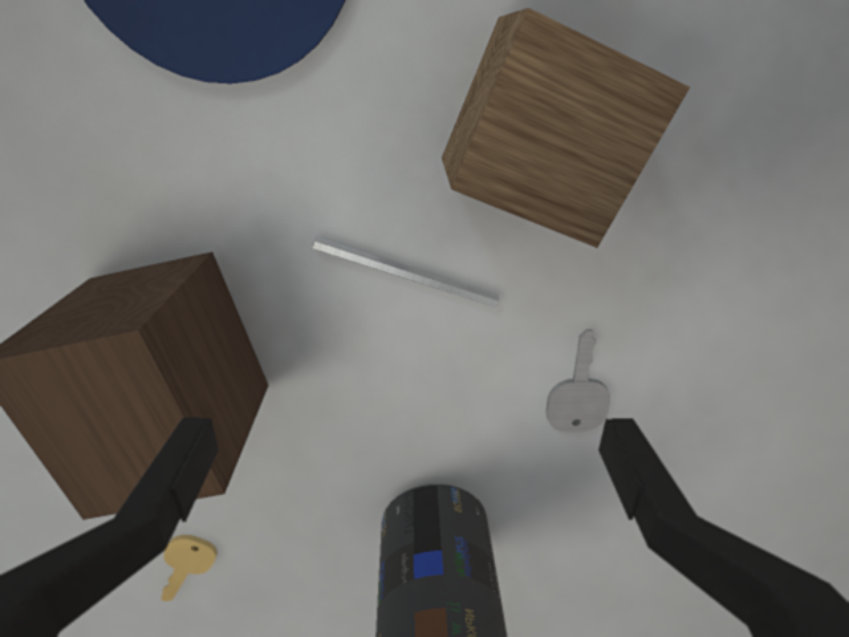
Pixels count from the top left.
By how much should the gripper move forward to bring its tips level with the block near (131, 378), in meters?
About 0.028 meters
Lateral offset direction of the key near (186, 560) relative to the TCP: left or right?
Left
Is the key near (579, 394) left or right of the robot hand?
Right
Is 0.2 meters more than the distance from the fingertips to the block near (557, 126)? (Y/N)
Y
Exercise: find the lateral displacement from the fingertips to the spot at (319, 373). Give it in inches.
Left by 1.6 inches
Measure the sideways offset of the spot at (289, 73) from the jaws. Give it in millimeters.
Left by 39 millimeters
